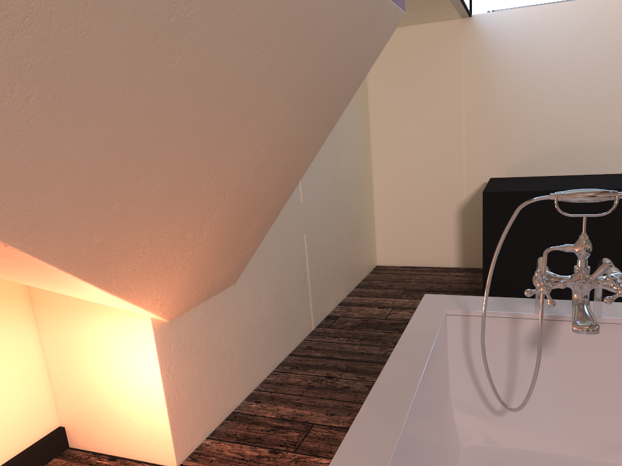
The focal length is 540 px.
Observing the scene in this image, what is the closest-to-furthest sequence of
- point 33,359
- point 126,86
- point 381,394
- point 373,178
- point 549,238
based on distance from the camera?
point 126,86 → point 381,394 → point 33,359 → point 549,238 → point 373,178

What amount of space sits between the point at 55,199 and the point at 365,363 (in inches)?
83.0

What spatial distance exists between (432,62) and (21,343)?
3.44 m

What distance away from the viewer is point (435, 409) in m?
1.34

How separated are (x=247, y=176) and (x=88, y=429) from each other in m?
1.27

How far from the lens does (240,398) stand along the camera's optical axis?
2.46 metres

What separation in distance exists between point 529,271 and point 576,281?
205 centimetres

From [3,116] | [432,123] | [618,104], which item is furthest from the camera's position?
[432,123]

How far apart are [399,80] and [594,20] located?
1388 millimetres

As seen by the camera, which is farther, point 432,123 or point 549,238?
point 432,123

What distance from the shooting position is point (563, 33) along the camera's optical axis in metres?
3.78

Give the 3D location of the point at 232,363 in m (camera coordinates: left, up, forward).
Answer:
(0.35, -0.48, 2.38)

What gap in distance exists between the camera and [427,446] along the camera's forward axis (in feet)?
3.99

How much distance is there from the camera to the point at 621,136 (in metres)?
3.80

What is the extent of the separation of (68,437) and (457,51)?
3604 mm

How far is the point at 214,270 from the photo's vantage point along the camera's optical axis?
197cm

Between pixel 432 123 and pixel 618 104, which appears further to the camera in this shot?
pixel 432 123

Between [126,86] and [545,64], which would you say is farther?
[545,64]

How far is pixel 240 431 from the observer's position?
88.5 inches

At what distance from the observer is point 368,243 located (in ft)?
14.6

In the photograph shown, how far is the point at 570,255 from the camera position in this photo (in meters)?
3.08

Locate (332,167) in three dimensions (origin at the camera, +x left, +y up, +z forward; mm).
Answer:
(-143, 576, 3572)

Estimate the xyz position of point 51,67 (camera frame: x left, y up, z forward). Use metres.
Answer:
(0.35, 0.25, 0.72)
